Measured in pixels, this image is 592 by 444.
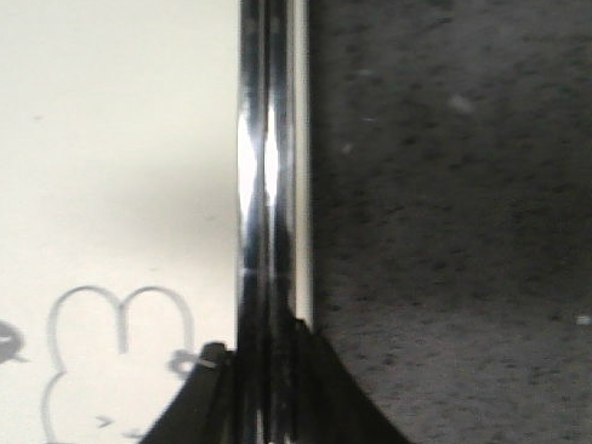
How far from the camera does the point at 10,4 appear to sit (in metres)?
0.182

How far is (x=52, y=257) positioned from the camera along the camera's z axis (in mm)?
194

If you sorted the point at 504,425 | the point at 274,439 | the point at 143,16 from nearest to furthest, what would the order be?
the point at 274,439 < the point at 143,16 < the point at 504,425

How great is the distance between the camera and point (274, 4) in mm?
98

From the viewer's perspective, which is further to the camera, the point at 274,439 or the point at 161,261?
the point at 161,261

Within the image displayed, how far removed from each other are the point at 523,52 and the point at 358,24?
0.166 ft

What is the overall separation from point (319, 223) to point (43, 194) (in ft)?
0.298

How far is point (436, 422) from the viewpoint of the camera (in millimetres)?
205

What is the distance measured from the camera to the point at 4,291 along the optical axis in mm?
196

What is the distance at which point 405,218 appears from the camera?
195 millimetres

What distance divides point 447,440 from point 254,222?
138 mm

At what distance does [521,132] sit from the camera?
0.191 meters

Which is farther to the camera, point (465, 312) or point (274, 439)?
point (465, 312)

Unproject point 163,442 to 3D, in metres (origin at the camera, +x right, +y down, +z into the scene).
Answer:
(-0.018, 0.029, 0.078)

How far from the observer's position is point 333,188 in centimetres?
19.3

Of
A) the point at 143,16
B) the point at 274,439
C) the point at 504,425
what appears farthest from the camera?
the point at 504,425

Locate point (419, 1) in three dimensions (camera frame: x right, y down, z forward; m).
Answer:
(0.037, -0.067, 0.185)

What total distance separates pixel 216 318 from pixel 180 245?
2.7cm

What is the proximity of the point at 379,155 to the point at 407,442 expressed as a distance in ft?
0.404

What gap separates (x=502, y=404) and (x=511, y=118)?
0.094 metres

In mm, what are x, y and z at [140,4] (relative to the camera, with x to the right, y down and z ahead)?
(-48, -67, 182)

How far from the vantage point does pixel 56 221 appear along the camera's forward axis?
0.631ft
